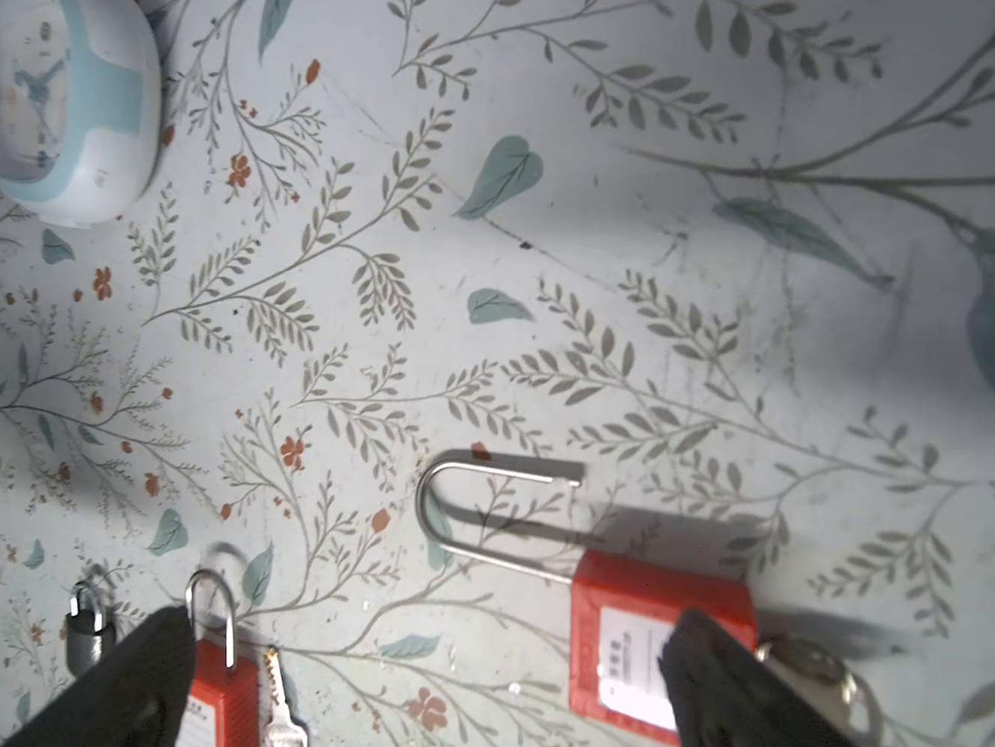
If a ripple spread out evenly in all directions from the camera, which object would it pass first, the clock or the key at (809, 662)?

The key

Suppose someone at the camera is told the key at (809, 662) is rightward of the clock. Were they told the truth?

Yes

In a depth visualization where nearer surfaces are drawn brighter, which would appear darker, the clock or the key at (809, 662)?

The clock

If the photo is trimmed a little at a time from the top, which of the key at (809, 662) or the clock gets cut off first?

The clock

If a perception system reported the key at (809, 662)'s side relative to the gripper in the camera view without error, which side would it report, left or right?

Right

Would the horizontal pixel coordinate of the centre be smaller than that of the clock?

No

